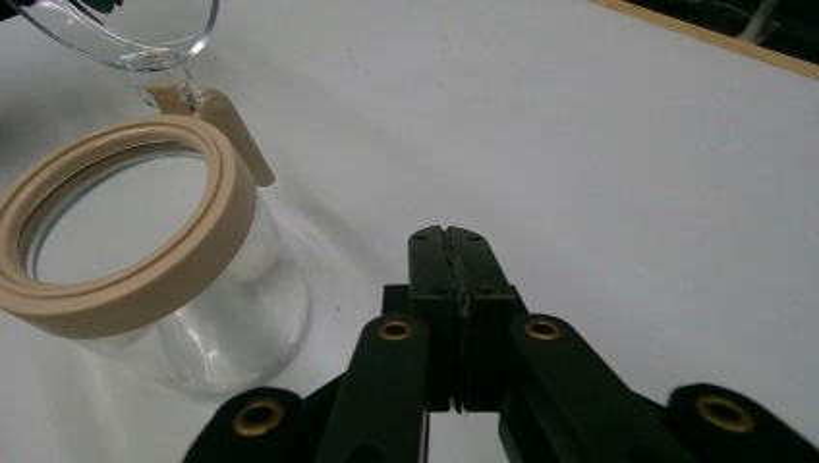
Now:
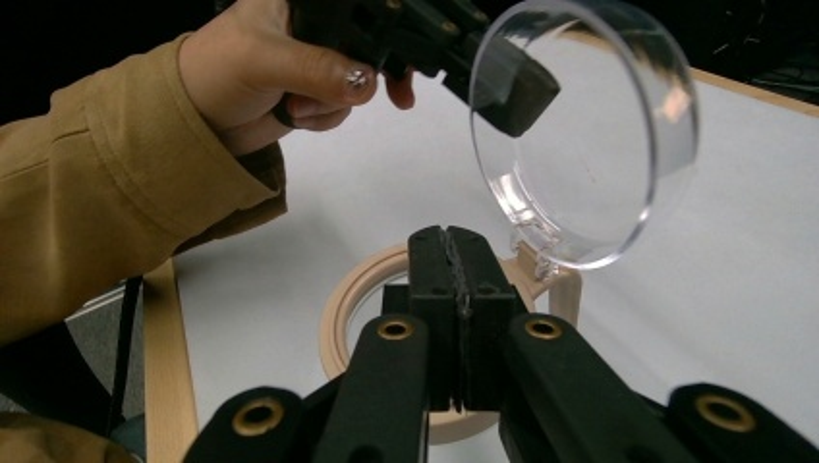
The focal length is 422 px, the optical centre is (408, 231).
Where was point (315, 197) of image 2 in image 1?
[49, 117]
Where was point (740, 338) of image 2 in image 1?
[454, 197]
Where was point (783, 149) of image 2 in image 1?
[528, 23]
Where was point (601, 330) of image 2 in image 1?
[333, 210]
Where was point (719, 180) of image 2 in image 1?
[469, 56]
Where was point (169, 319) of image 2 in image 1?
out of view
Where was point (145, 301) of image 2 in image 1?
out of view
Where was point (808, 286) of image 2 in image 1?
[518, 143]
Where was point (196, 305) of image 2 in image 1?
out of view
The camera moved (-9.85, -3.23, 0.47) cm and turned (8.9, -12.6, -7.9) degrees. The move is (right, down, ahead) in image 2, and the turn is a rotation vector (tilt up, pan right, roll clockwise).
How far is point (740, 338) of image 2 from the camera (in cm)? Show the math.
In image 1: (454, 197)
Lens distortion: small
Without the rotation = (454, 197) rotated by (-8.9, 12.6, 7.9) degrees = (552, 276)
Parallax in x = 552 - 740 = -188 px
Pixels from centre = 552 - 408 = 144 px
Depth = (focal length × move right - pixels from centre × move ahead) / parallax = (422 × (-9.85) - 144 × 0.47) / (-188) = (-4156.7 - 67.68) / (-188) = -4224.38 / (-188) = 22.5 cm
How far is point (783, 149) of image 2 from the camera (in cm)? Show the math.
In image 1: (528, 23)
Lens distortion: small
Without the rotation = (528, 23) rotated by (-8.9, 12.6, 7.9) degrees = (651, 109)
Parallax in x = 651 - 783 = -132 px
Pixels from centre = 651 - 408 = 243 px
Depth = (focal length × move right - pixels from centre × move ahead) / parallax = (422 × (-9.85) - 243 × 0.47) / (-132) = (-4156.7 - 114.21) / (-132) = -4270.91 / (-132) = 32.4 cm
